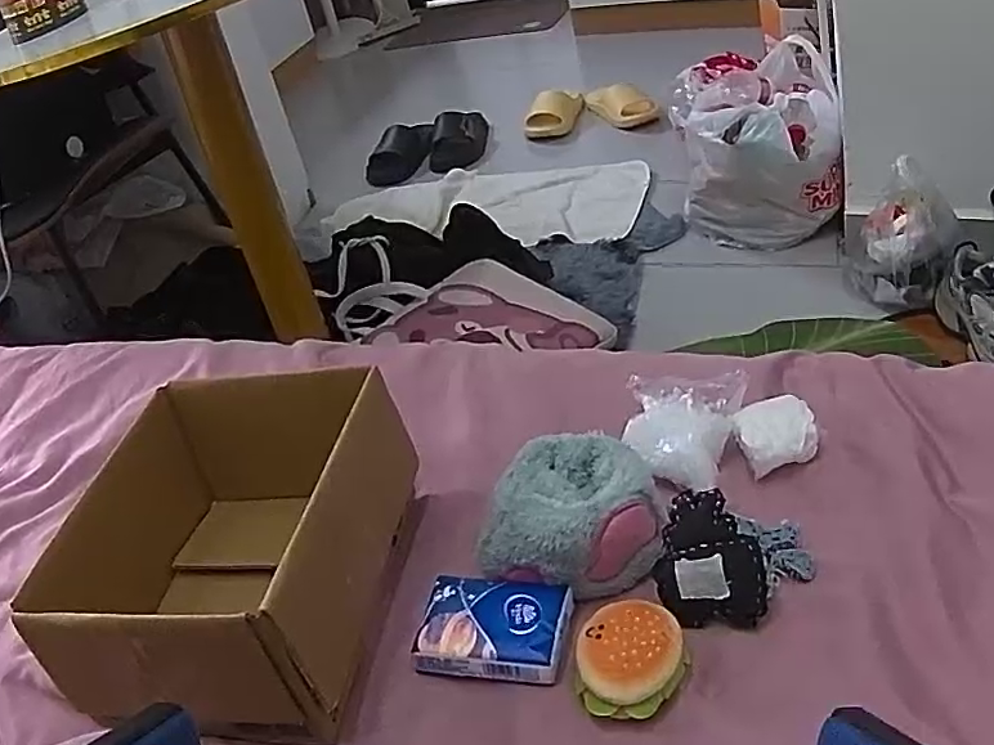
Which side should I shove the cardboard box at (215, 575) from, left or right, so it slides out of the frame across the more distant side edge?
Left

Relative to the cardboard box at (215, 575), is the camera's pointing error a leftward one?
No

